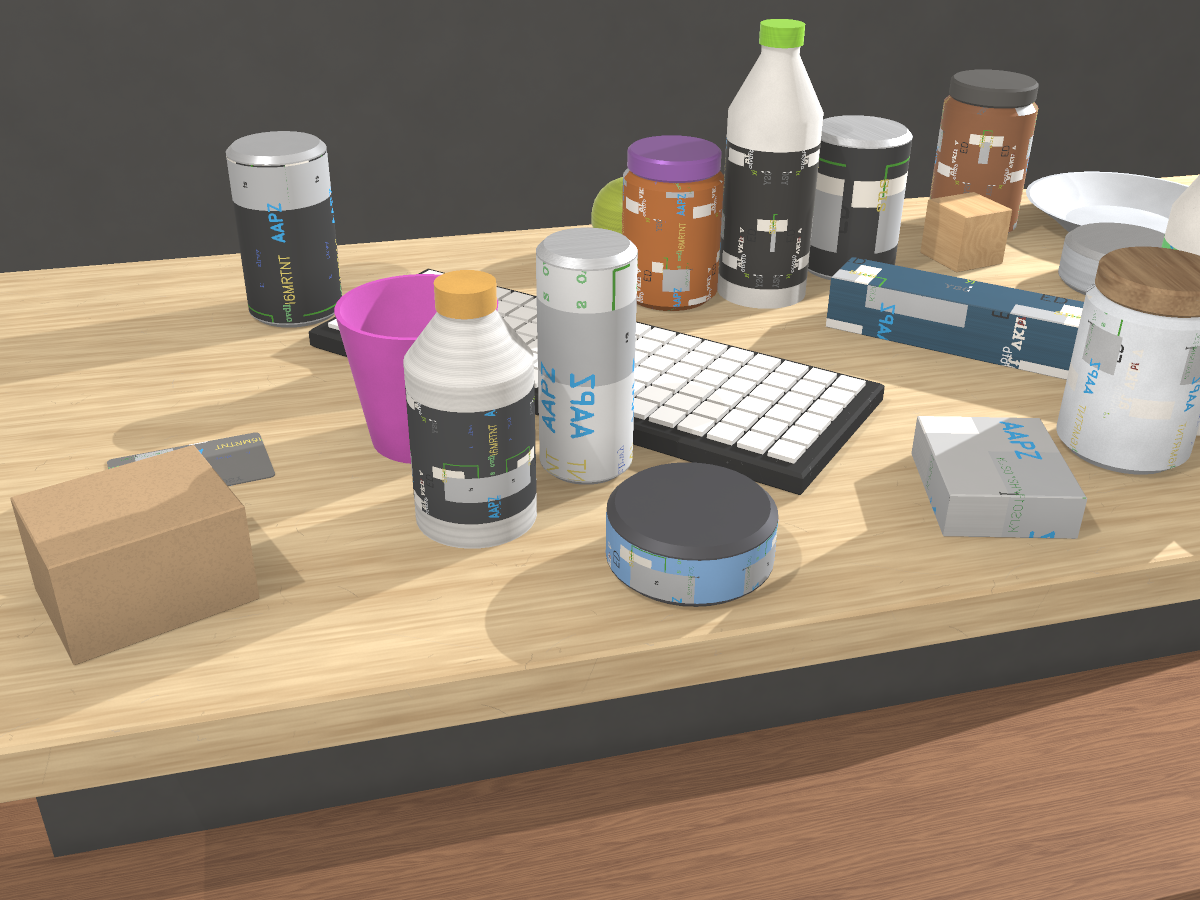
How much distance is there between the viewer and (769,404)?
73.8 cm

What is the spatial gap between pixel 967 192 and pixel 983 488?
1.441ft

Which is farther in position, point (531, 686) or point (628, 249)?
point (628, 249)

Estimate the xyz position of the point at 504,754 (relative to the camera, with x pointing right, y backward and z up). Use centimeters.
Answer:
(-12.1, -156.5, -38.5)

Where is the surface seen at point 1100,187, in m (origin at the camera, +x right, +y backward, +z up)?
(0.446, -1.102, 0.234)

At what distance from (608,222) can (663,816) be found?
855 mm

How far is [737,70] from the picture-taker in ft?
3.928

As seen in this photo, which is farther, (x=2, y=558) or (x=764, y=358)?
(x=764, y=358)

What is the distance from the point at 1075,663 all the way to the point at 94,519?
152.4 cm

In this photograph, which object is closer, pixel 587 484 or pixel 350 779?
pixel 587 484

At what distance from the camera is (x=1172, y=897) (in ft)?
4.684

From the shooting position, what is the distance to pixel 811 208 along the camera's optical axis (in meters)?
0.880

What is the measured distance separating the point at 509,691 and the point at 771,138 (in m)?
0.452

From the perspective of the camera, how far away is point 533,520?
655 mm

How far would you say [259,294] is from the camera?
2.801ft

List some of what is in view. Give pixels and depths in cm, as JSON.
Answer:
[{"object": "can", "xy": [586, 353], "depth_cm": 64.5}, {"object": "jar", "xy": [986, 137], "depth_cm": 97.7}]

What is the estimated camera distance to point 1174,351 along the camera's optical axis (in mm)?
659

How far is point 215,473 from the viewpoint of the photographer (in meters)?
0.594
